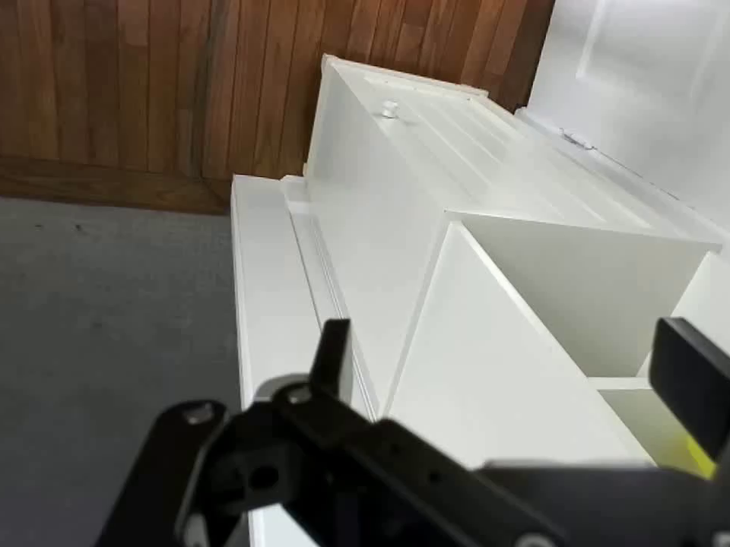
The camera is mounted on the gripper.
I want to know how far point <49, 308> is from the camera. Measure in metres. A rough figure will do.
1.49 metres
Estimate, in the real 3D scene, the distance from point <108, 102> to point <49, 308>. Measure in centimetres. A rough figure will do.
58 centimetres
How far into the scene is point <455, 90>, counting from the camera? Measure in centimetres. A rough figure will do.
132 centimetres
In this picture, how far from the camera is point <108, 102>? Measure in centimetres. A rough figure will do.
126 centimetres
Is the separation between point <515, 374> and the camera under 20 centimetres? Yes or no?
no
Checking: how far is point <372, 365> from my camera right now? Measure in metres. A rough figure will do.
0.76 metres
